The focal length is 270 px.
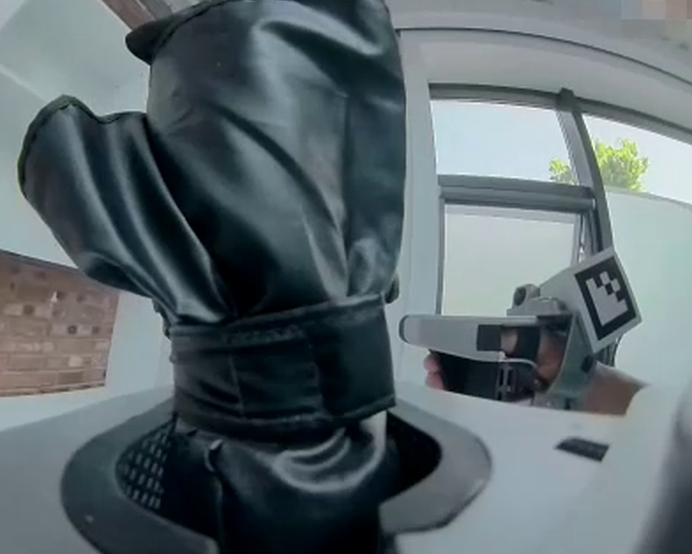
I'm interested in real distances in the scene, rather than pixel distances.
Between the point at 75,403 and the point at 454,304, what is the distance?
4.976ft

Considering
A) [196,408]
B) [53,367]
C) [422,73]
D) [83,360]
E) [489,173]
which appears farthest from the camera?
[489,173]

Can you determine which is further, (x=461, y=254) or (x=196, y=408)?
(x=461, y=254)

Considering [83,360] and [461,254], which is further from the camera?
[461,254]

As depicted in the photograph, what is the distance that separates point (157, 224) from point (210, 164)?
2.3 centimetres

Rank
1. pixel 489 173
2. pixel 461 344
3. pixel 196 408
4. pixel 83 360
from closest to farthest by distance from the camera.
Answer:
pixel 196 408
pixel 461 344
pixel 83 360
pixel 489 173

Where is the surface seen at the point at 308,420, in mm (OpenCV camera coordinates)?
(-9, 42, 75)

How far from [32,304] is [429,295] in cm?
128.1

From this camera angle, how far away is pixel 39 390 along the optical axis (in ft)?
1.54

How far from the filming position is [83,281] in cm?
62.0

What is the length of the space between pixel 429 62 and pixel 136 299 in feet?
5.74

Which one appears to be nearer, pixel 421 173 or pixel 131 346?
pixel 131 346

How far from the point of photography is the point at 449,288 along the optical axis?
1.24 m

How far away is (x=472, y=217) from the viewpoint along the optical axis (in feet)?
4.18

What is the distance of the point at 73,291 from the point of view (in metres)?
0.58

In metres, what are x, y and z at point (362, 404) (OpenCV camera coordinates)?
(0.006, 0.038, 0.079)

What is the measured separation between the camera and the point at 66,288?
55.7cm

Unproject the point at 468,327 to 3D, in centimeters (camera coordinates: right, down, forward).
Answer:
(9.1, 3.8, 20.1)

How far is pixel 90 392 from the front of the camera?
0.61 m

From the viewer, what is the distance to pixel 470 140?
1312 mm

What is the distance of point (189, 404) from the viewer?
0.07m

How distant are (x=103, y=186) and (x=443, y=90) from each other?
1.76 meters

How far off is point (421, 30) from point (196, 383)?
169.4 cm
